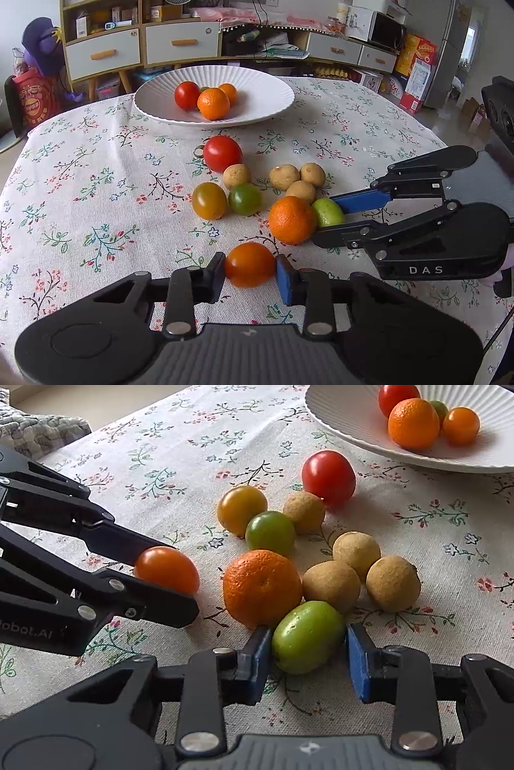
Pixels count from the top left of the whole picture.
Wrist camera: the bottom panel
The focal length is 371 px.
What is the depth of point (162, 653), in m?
0.160
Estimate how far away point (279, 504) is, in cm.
23.9
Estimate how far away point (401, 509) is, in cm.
22.8
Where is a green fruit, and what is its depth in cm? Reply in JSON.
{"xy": [308, 636], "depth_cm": 13.2}
